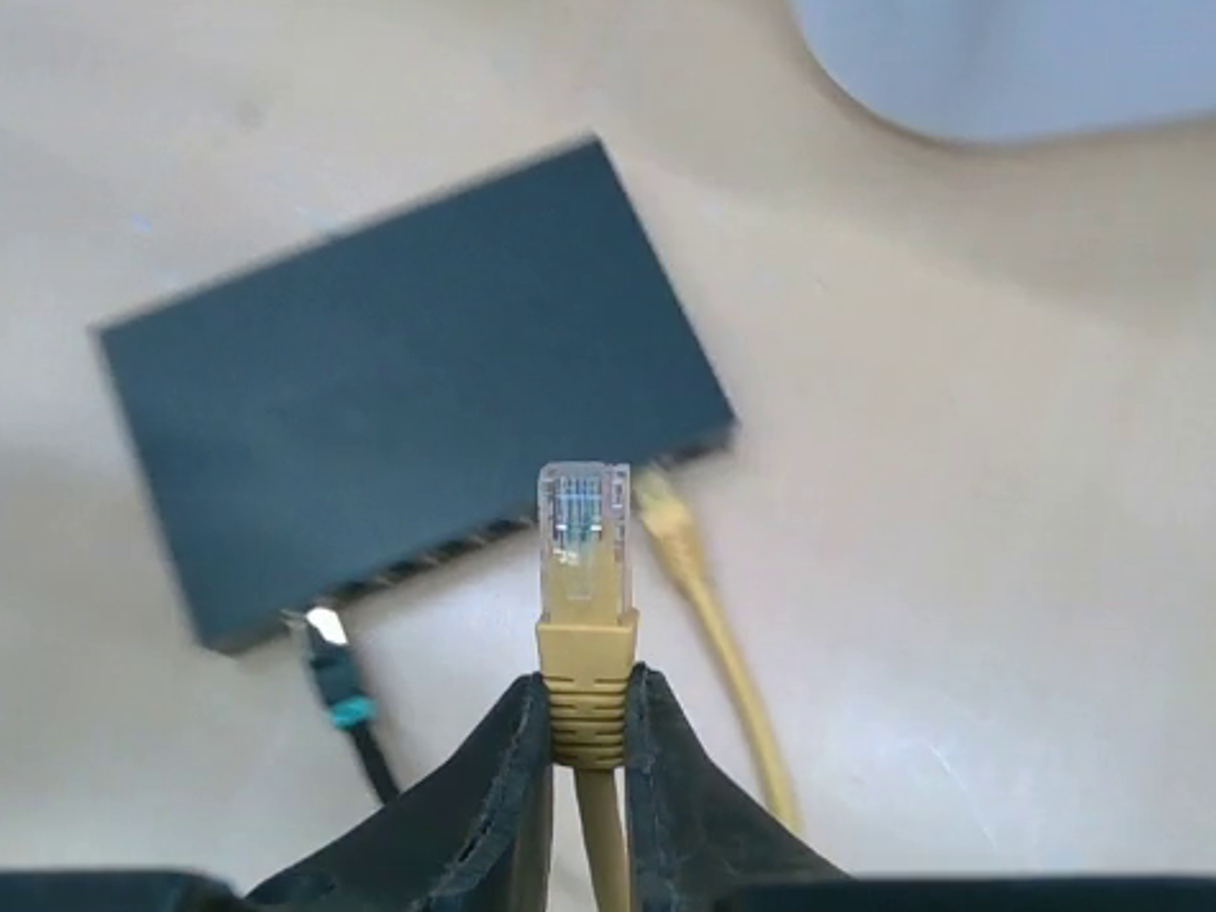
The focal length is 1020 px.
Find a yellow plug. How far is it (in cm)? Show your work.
Position in the image: (677, 526)
Edge pixels: (646, 469), (800, 822)
Apparent size = √((800 − 646)² + (822 − 469)²) = 385 px
Real size ≈ 10.6 cm
Distance = focal length × real size ÷ apparent size = 1020 × 10.6 ÷ 385 = 28.1 cm
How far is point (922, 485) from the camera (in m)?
0.299
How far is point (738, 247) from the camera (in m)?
0.317
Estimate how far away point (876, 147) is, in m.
0.325
